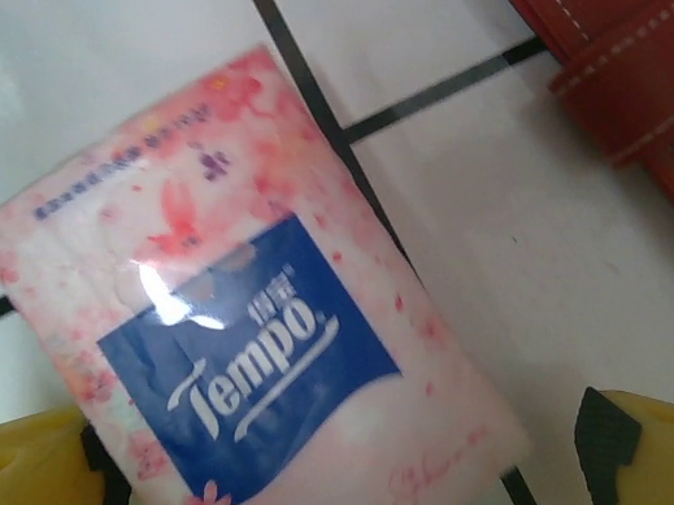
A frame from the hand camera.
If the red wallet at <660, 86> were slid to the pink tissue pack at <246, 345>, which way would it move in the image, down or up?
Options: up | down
down
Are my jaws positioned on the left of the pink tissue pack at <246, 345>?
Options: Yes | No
No
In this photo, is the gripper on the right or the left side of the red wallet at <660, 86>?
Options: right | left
left
